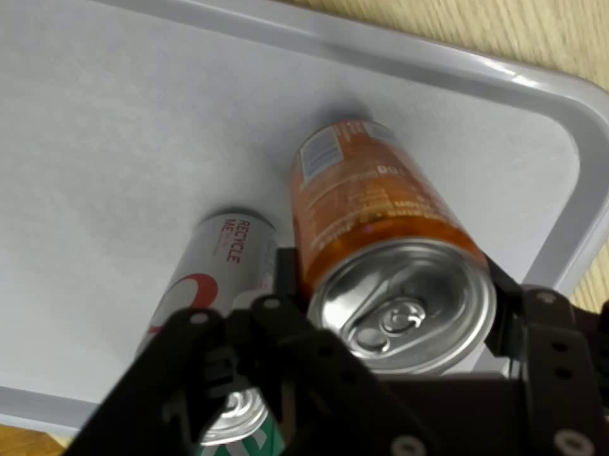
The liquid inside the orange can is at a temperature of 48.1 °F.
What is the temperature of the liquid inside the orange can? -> 48.1 °F
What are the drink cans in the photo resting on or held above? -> They are on or above a gray tray with a raised rim.
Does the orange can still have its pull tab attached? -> Yes, the pull tab is still on top of the orange can.
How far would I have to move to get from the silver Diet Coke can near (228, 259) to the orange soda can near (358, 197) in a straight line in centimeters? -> 8.5
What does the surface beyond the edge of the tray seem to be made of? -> Light-colored wood
